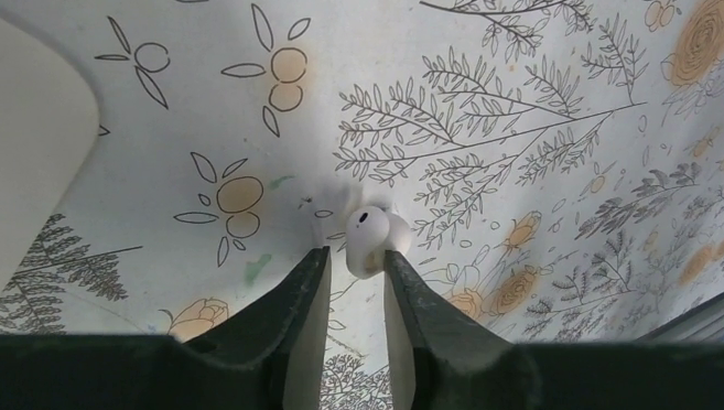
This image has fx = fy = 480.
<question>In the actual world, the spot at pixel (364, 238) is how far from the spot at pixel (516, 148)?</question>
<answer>Approximately 0.072 metres.</answer>
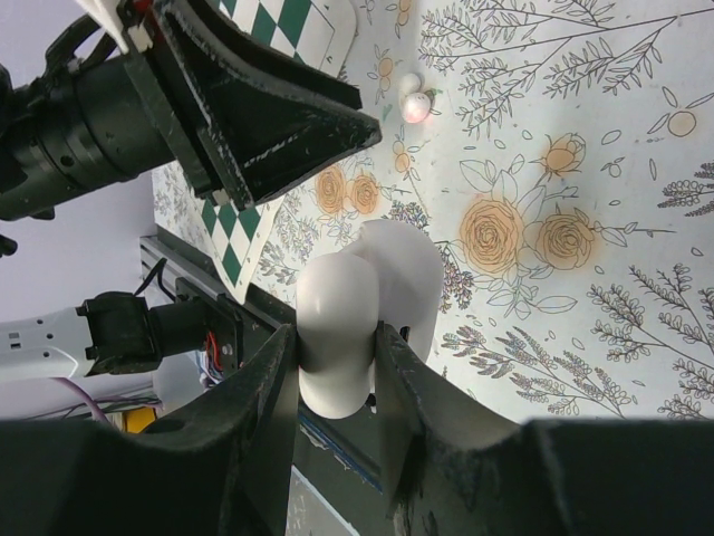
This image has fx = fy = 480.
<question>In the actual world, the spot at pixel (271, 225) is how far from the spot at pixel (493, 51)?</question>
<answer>Approximately 0.256 metres.</answer>
